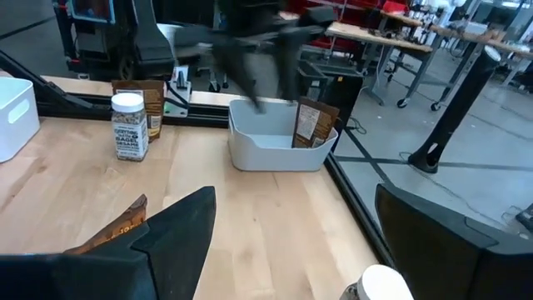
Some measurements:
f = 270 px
### Compared with the brown packet at (317,115), which side edge of the frame is the white-lidded jar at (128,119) farther from, left or right?
right

### Would moving the gripper leftward in the image take it from the white-lidded jar toward the brown packet at (317,115)?
no

